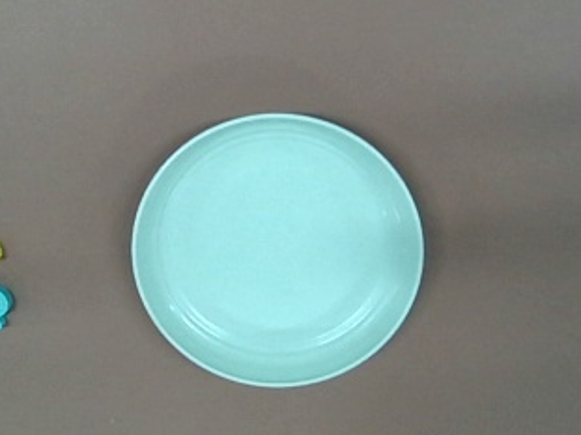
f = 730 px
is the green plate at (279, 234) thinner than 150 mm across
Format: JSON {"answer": false}
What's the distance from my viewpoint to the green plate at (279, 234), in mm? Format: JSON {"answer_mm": 511}
